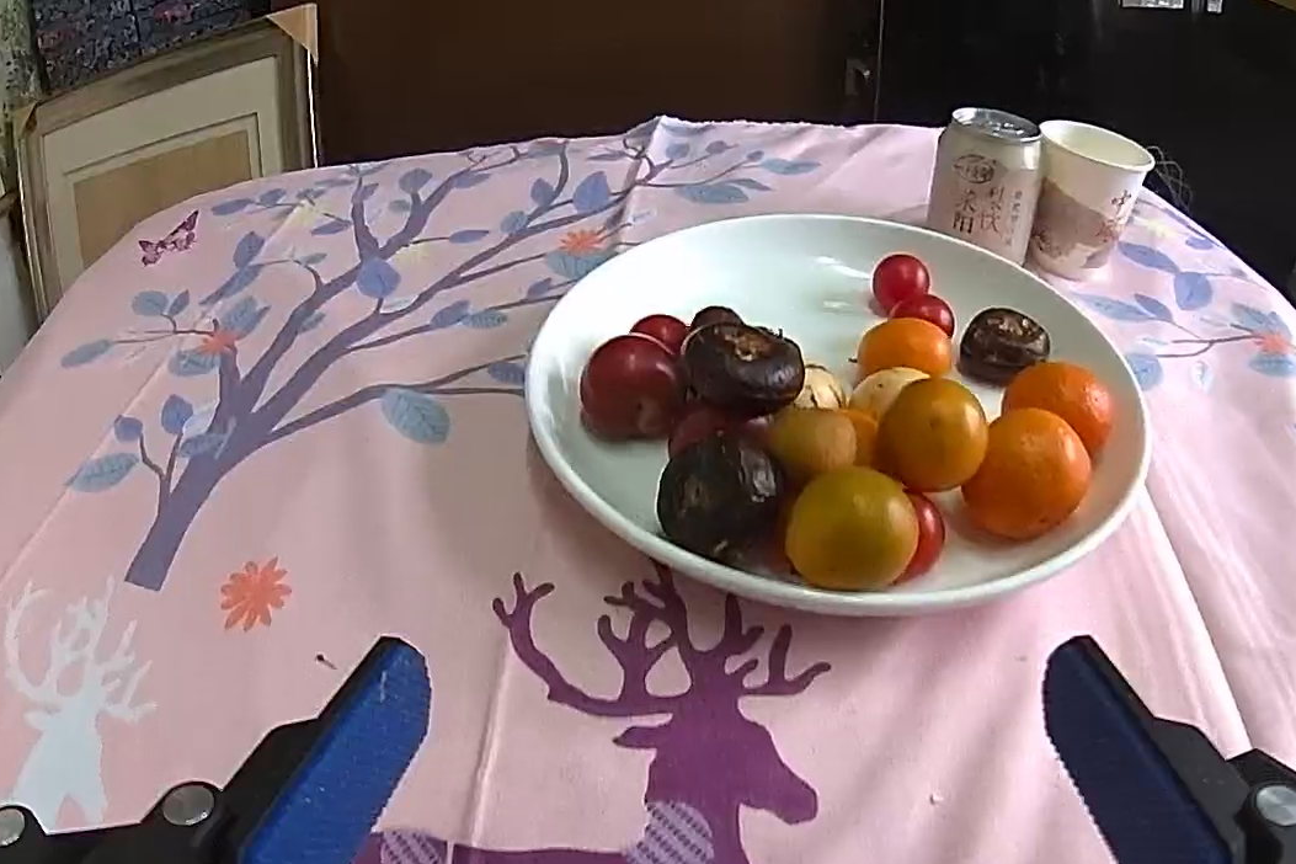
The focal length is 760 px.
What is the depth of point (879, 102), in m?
1.04
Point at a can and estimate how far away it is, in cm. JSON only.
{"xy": [987, 150], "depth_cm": 37.7}
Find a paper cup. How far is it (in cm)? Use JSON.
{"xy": [1089, 190], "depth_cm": 38.3}
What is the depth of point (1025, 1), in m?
0.94
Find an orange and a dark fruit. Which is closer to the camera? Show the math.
Orange: at (1035, 473), depth ≈ 23.7 cm
Dark fruit: at (632, 384), depth ≈ 28.1 cm
Compare the depths: 23.7 < 28.1
Closer: orange
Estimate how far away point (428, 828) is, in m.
0.18
